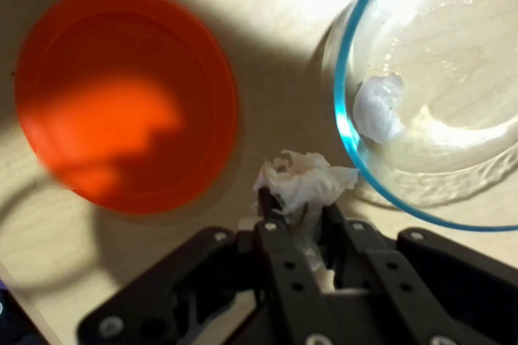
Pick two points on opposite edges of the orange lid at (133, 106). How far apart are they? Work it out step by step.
Actual span ≈ 15.7 cm
Opposite edges: (17, 106), (237, 106)
Span in the image = 237 − 17 = 220 px
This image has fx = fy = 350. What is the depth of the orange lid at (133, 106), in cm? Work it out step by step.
Depth = focal length × actual span ÷ span in the image = 350 × 15.7 ÷ 220 = 25.0 cm
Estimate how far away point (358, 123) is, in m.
0.227
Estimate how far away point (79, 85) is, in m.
0.244
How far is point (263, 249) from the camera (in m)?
0.109
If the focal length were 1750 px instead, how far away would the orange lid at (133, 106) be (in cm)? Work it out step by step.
Depth = focal length × actual span ÷ span in the image = 1750 × 15.7 ÷ 220 = 124.9 cm
